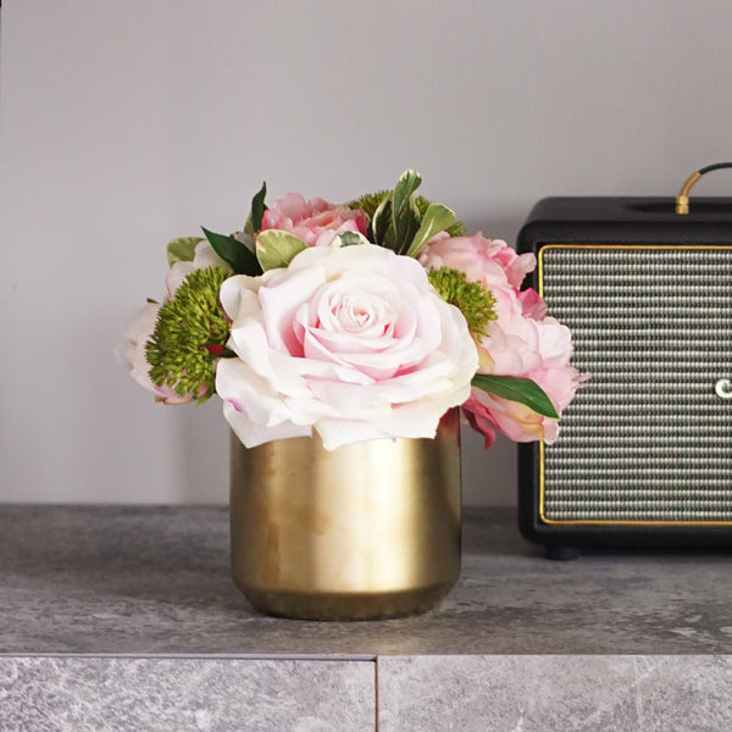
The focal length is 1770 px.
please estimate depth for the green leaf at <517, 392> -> Estimated at 94.9cm.
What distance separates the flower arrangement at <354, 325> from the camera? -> I'd say 89.5cm.
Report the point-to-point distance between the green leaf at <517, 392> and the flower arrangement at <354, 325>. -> Around 10.8cm.
